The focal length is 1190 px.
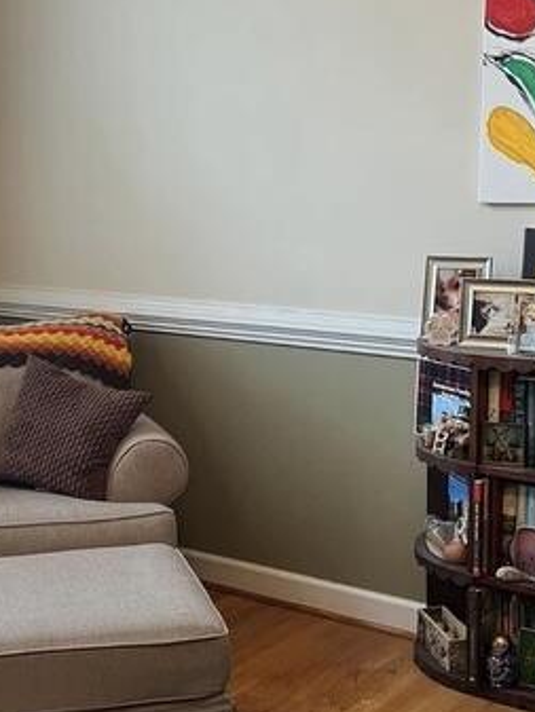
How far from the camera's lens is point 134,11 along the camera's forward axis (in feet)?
12.8

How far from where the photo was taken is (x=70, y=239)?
4.21m

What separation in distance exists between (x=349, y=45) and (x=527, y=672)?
6.03ft

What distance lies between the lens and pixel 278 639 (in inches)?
142

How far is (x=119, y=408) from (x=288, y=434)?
657 millimetres

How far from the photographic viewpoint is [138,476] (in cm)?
327

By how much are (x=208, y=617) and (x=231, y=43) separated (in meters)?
1.91

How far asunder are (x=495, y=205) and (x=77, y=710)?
1.74 m

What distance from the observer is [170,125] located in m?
3.89

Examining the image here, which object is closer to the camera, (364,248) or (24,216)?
(364,248)

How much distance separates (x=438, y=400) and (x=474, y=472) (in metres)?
0.23

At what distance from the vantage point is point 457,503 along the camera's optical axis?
3324 millimetres

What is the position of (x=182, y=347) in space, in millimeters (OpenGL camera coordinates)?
(-282, 30, -3981)

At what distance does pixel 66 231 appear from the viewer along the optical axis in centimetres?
422

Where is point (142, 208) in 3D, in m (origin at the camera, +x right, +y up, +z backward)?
(-0.42, 0.50, -4.01)

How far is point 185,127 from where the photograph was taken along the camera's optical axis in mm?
3862

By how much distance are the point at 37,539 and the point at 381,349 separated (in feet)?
3.81

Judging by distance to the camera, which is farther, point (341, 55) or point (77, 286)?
point (77, 286)

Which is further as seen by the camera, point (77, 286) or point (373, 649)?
point (77, 286)

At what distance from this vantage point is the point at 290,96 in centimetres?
362

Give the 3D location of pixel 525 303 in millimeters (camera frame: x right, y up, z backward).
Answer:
(670, 139, -3098)
